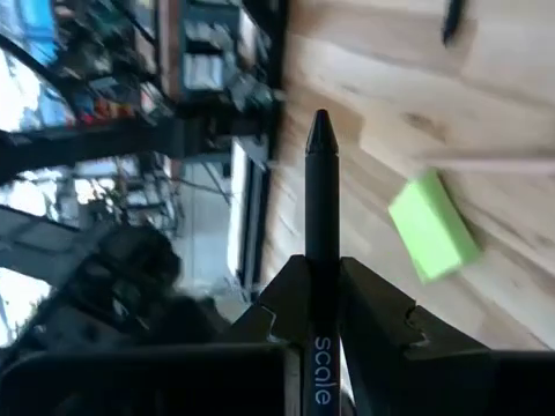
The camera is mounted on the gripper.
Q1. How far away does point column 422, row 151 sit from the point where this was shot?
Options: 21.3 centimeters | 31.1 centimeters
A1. 31.1 centimeters

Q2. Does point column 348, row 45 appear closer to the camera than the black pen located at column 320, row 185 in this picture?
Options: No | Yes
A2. No

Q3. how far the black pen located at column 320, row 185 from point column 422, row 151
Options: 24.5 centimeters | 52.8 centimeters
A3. 24.5 centimeters

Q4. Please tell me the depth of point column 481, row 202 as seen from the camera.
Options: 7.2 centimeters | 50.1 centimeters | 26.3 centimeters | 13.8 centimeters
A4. 26.3 centimeters

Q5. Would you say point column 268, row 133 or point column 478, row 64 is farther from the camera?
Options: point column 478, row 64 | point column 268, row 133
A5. point column 268, row 133

